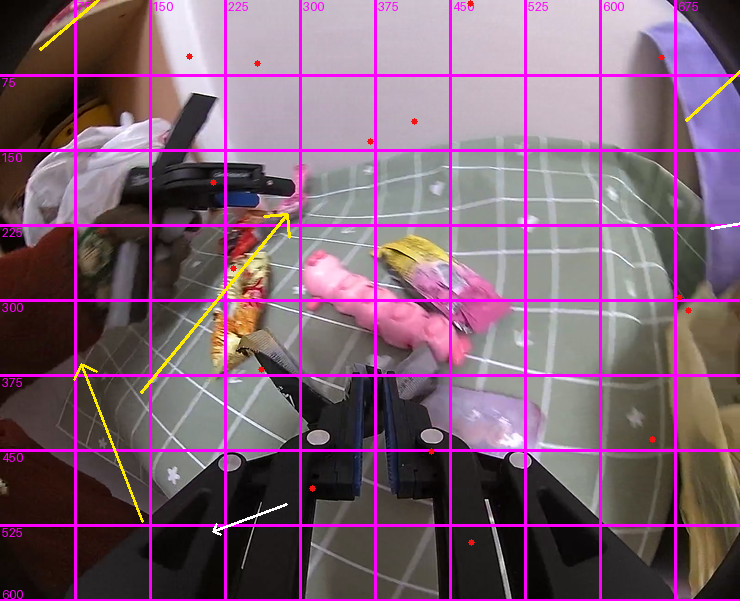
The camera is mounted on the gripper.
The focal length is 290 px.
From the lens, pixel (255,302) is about 23.3 cm away.
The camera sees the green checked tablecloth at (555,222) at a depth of 19.2 cm.
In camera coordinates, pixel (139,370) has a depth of 22.5 cm.
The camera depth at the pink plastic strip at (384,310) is 19.4 cm.
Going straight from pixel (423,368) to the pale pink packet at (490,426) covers 5.3 cm.
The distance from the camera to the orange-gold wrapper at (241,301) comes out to 22.8 cm.
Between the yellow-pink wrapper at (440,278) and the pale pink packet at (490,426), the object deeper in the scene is the yellow-pink wrapper.
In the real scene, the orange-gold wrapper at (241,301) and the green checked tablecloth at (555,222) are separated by 27.3 cm, point to point.
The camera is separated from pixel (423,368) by 16.3 cm.
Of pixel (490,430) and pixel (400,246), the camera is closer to pixel (490,430).
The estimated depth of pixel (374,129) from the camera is 30.4 cm.
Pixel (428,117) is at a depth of 26.7 cm.
